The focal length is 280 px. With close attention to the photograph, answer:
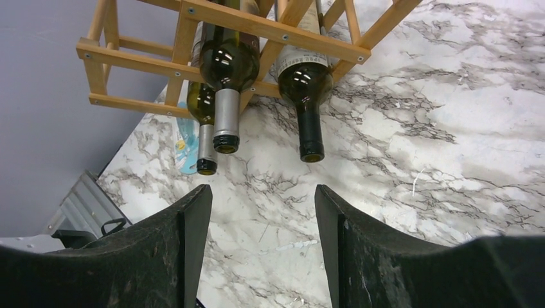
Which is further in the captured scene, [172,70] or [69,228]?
[69,228]

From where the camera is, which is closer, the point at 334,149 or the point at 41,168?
the point at 334,149

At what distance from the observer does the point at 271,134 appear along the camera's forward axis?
465 millimetres

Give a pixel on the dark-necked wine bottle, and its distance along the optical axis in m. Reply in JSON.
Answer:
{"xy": [307, 83], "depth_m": 0.354}

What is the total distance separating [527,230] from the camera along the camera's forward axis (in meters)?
0.296

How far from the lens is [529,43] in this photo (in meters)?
0.363

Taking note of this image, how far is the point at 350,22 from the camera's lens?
37.2 cm

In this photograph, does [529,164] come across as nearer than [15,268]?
No

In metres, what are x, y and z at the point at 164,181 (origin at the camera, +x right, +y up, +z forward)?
(-0.204, -0.048, 0.519)

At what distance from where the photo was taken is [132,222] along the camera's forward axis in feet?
1.686

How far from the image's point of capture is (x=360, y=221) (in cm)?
9.3

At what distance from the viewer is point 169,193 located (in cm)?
50.4

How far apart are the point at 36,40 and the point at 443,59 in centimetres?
64.4

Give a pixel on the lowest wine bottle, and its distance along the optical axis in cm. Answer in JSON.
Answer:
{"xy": [203, 106], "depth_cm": 40.0}

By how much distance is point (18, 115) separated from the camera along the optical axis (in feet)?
1.584

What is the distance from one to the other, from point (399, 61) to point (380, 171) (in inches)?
7.05

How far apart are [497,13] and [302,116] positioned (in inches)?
12.83

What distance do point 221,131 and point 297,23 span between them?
15.1 centimetres

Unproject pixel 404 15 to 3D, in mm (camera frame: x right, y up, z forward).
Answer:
(148, 159, 312)
